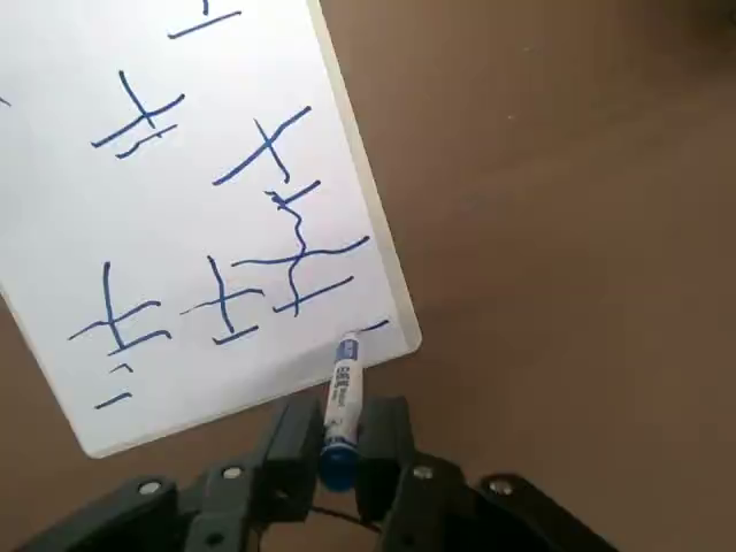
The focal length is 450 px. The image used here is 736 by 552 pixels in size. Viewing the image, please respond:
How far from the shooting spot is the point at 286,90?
0.249 m

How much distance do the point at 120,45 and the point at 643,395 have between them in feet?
1.298

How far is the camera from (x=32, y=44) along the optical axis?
23.0cm

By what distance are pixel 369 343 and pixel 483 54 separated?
0.186 m

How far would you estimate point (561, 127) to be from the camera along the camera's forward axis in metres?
0.271

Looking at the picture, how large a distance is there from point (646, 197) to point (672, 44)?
9.1 cm

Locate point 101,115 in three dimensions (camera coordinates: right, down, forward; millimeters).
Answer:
(-147, -90, 240)

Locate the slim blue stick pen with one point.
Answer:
(342,405)

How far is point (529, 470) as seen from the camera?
316 mm

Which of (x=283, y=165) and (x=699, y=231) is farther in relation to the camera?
(x=699, y=231)

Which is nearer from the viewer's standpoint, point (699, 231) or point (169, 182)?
point (169, 182)

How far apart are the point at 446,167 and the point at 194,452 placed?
0.241 meters

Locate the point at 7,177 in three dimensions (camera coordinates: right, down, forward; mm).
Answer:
(-199, -56, 241)

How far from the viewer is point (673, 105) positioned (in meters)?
0.275

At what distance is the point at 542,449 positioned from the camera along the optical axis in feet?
1.030

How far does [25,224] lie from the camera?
0.247m

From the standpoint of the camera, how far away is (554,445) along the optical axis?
1.032 ft

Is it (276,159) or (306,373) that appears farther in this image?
(306,373)
